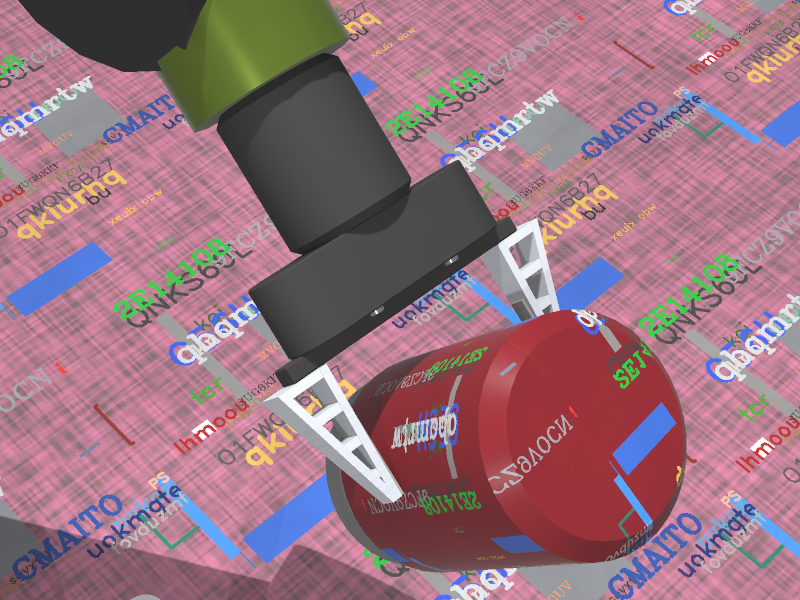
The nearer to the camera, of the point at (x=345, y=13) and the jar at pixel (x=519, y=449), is the jar at pixel (x=519, y=449).
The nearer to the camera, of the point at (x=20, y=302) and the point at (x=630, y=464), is the point at (x=630, y=464).
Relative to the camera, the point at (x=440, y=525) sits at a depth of 462 millimetres.
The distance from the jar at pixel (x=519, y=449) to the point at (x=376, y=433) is 72 millimetres.
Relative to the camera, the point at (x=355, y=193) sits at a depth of 460 millimetres.
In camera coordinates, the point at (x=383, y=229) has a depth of 470 millimetres.
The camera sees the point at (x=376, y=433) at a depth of 486 millimetres.
